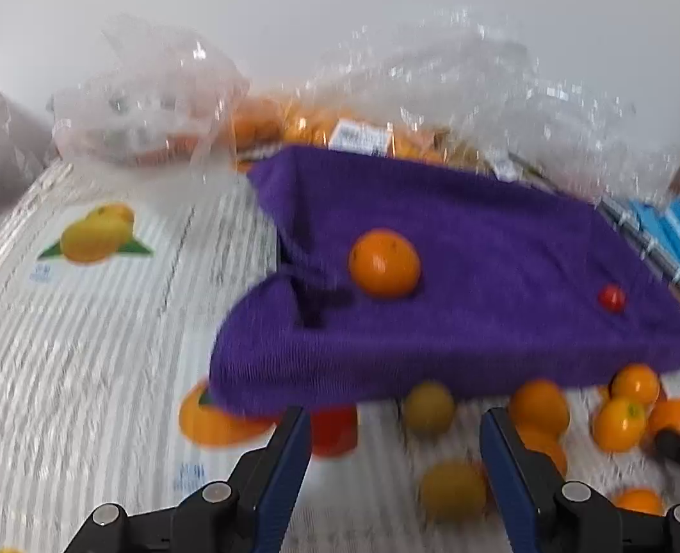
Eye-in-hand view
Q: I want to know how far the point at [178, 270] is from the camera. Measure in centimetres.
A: 22.8 centimetres
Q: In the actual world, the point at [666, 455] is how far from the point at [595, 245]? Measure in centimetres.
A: 24.4 centimetres
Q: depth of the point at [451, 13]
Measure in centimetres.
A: 38.7 centimetres
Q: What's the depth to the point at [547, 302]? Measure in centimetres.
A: 26.1 centimetres
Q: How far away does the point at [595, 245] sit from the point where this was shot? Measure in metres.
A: 0.333 metres
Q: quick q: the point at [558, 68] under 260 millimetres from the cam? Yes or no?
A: no
